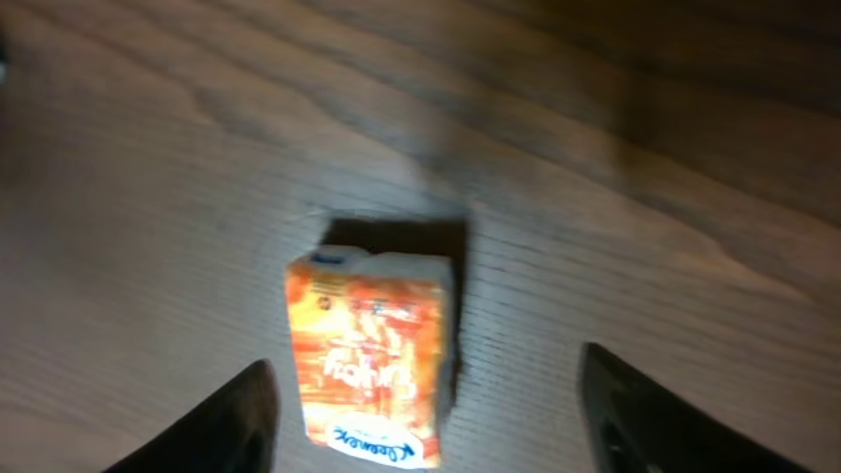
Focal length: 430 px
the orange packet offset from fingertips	0.02 meters left, 0.00 meters up, 0.04 meters forward
